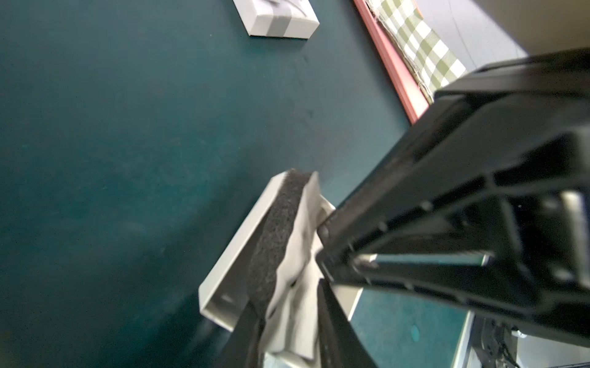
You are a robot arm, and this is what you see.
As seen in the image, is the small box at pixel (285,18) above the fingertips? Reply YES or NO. YES.
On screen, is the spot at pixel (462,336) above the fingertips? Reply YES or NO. NO.
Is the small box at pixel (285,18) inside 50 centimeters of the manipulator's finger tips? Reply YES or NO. YES.
